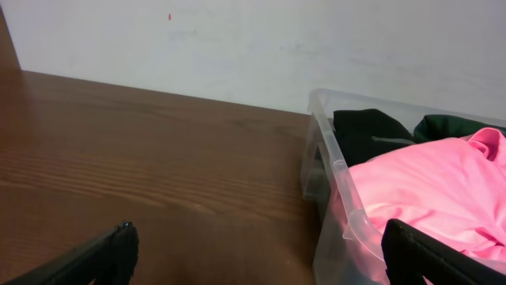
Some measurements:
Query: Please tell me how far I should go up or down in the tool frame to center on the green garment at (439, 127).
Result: down 5.7 cm
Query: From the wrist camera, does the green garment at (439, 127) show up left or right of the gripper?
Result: right
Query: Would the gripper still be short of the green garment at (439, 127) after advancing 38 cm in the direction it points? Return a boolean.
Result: false
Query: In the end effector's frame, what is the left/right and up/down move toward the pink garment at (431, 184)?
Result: right 15.3 cm; down 5.7 cm
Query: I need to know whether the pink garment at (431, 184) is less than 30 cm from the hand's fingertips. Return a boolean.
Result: true
